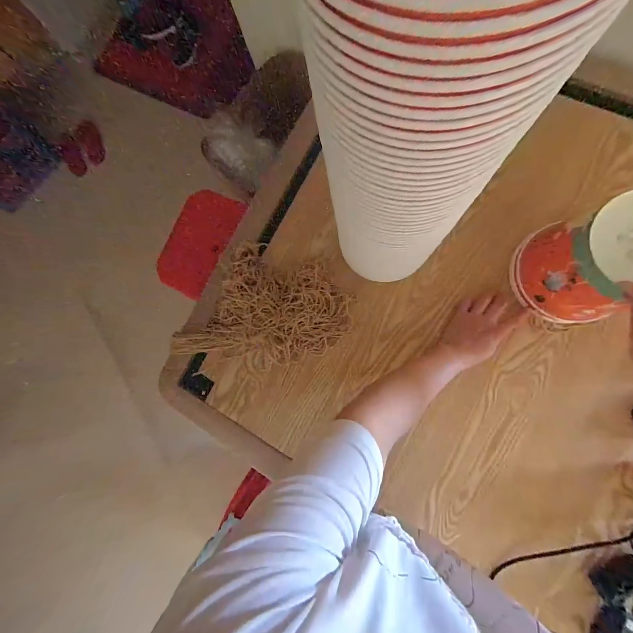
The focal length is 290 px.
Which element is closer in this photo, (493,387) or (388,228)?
(388,228)

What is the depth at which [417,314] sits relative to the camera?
1.717 feet

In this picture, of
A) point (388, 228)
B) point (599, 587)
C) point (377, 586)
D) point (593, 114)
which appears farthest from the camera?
point (593, 114)

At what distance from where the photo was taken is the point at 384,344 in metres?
0.522

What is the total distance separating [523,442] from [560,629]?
27.4cm

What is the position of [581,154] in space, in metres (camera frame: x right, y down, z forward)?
(0.457, -0.280, 0.502)

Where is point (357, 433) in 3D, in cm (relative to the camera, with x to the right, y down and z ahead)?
(4.2, 11.9, 29.7)

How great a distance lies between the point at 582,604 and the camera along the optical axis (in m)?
0.442

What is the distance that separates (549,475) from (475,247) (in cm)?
39.3

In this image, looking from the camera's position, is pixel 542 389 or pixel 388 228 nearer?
pixel 388 228

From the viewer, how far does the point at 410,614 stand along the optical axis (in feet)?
0.685

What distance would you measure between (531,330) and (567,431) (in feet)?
0.561

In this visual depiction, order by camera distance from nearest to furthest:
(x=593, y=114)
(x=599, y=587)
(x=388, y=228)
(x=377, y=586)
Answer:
(x=377, y=586)
(x=388, y=228)
(x=599, y=587)
(x=593, y=114)

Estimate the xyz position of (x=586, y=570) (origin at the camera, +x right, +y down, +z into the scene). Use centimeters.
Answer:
(41.7, 39.2, 45.0)

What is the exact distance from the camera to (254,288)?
520 mm

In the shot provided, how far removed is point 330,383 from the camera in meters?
0.529

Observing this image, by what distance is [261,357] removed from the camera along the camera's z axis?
543 millimetres

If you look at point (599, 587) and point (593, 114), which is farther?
point (593, 114)

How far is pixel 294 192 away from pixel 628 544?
0.785 m

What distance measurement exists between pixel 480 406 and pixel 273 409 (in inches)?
14.03

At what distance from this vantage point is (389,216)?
0.311 meters

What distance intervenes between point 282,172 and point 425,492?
0.654 metres

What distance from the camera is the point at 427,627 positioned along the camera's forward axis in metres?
0.208
